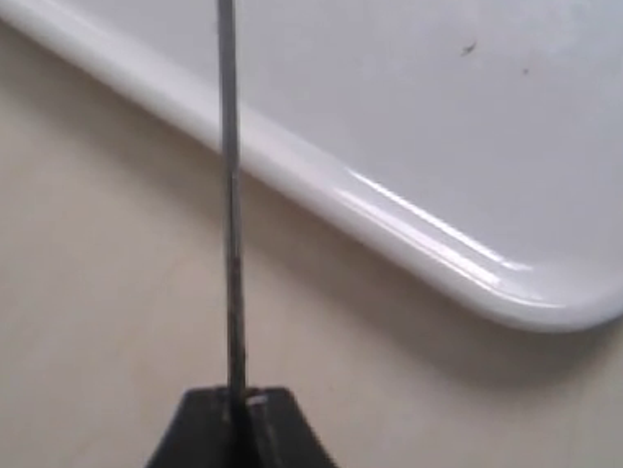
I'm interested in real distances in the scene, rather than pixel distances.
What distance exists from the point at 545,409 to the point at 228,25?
133 millimetres

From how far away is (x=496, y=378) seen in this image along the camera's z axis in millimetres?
195

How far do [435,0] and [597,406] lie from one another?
11.8 cm

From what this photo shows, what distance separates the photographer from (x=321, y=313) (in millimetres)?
200

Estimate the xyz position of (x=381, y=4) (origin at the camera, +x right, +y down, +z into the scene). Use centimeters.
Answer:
(2.0, -6.6, 23.5)

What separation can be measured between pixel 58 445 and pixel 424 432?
0.086 m

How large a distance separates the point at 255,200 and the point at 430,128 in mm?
51

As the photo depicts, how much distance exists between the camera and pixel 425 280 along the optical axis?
0.647 ft

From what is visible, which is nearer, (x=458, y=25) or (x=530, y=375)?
(x=530, y=375)

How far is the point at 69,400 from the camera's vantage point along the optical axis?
0.190 metres

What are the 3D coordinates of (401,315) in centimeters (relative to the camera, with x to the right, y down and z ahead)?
(2.2, 2.0, 20.0)

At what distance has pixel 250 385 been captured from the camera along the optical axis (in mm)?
195

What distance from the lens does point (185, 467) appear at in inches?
3.57

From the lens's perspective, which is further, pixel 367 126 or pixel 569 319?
pixel 367 126

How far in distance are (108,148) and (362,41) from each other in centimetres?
7.7

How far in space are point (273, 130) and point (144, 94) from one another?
0.122 ft

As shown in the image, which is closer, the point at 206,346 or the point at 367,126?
the point at 206,346

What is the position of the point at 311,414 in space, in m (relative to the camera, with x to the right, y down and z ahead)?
(0.000, 0.043, 0.190)

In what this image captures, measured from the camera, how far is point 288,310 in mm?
200

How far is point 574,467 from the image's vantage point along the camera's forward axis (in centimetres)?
18.8

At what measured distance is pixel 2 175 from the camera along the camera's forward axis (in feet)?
0.697
